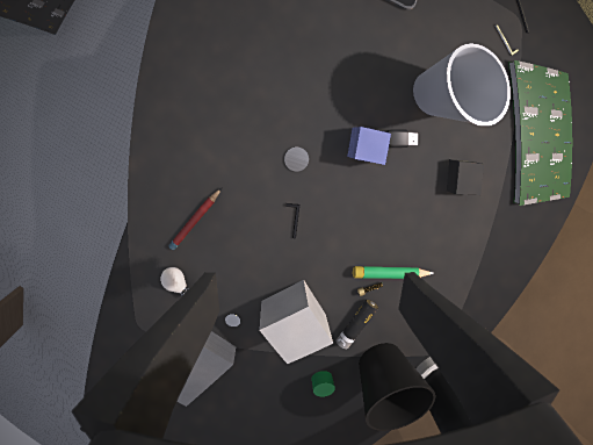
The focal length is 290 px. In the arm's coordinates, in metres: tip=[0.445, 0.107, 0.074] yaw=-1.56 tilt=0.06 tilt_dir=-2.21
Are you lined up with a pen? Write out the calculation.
Pen: pixel (194, 220)
Where the gripper would land: (293, 211)
Gap right in the picture ~ -0.100 m
Gap up in the picture ~ -0.006 m
Picture right, in the arm's axes = (cos(yaw), sin(yaw)) = (cos(-1.56), sin(-1.56)) = (0.011, -1.000)
Picture up, in the arm's axes = (-sin(yaw), cos(yaw)) = (1.000, 0.011)
Move = gap right * picture right + gap up * picture up = -0.100 * (0.011, -1.000) + (-0.006) * (1.000, 0.011) = (-0.007, 0.100) m
Goal = tip + move = (0.445, 0.107) + (-0.007, 0.100) = (0.438, 0.207) m
Length of the move = sqrt((-0.007)**2 + 0.100**2) = 0.100 m
Lined up (within 0.02 m)? 0.100 >= 0.02, so no
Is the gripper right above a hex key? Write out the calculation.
Hex key: pixel (296, 217)
Where the gripper would land: (293, 211)
Gap right in the picture ~ 0.002 m
Gap up in the picture ~ -0.006 m
Picture right, in the arm's axes = (cos(yaw), sin(yaw)) = (cos(-1.56), sin(-1.56)) = (0.011, -1.000)
Picture up, in the arm's axes = (-sin(yaw), cos(yaw)) = (1.000, 0.011)
Move = gap right * picture right + gap up * picture up = 0.002 * (0.011, -1.000) + (-0.006) * (1.000, 0.011) = (-0.006, -0.002) m
Goal = tip + move = (0.445, 0.107) + (-0.006, -0.002) = (0.439, 0.105) m
Length of the move = sqrt((-0.006)**2 + (-0.002)**2) = 0.006 m
Lined up (within 0.02 m)? 0.006 < 0.02, so yes
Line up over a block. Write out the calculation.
Block: pixel (369, 145)
Where the gripper would land: (293, 211)
Gap right in the picture ~ 0.065 m
Gap up in the picture ~ 0.068 m
Picture right, in the arm's axes = (cos(yaw), sin(yaw)) = (cos(-1.56), sin(-1.56)) = (0.011, -1.000)
Picture up, in the arm's axes = (-sin(yaw), cos(yaw)) = (1.000, 0.011)
Move = gap right * picture right + gap up * picture up = 0.065 * (0.011, -1.000) + 0.068 * (1.000, 0.011) = (0.069, -0.064) m
Goal = tip + move = (0.445, 0.107) + (0.069, -0.064) = (0.514, 0.043) m
Length of the move = sqrt(0.069**2 + (-0.064)**2) = 0.094 m
Lined up to begin with (within 0.02 m)? 0.094 >= 0.02, so no
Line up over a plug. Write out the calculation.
Plug: pixel (402, 138)
Where the gripper would land: (293, 211)
Gap right in the picture ~ 0.105 m
Gap up in the picture ~ 0.077 m
Picture right, in the arm's axes = (cos(yaw), sin(yaw)) = (cos(-1.56), sin(-1.56)) = (0.011, -1.000)
Picture up, in the arm's axes = (-sin(yaw), cos(yaw)) = (1.000, 0.011)
Move = gap right * picture right + gap up * picture up = 0.105 * (0.011, -1.000) + 0.077 * (1.000, 0.011) = (0.078, -0.104) m
Goal = tip + move = (0.445, 0.107) + (0.078, -0.104) = (0.523, 0.003) m
Length of the move = sqrt(0.078**2 + (-0.104)**2) = 0.130 m
Lined up to begin with (within 0.02 m)? 0.130 >= 0.02, so no
